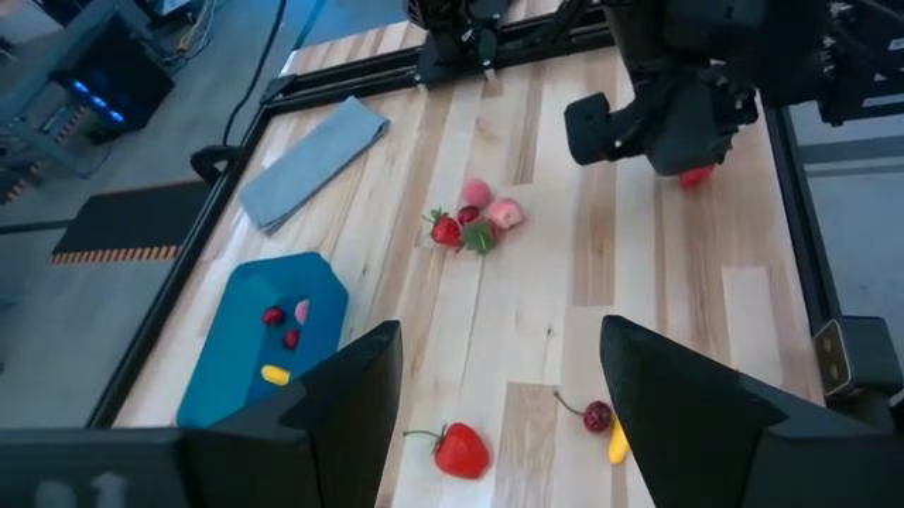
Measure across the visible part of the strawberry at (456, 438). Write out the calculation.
Actual size: about 3.8 cm
Opposite edges: (435, 461), (469, 426)
Size in pixels = sqrt((469 - 435)^2 + (461 - 426)^2) = 49 px
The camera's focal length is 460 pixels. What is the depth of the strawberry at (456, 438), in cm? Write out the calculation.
Depth = focal length * actual size / size in pixels = 460 * 3.8 / 49 = 35.7 cm
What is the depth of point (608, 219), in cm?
45.6
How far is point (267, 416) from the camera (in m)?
0.061
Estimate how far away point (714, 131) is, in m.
0.316
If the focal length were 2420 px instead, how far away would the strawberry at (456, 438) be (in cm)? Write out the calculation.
Depth = focal length * actual size / size in pixels = 2420 * 3.8 / 49 = 187.7 cm
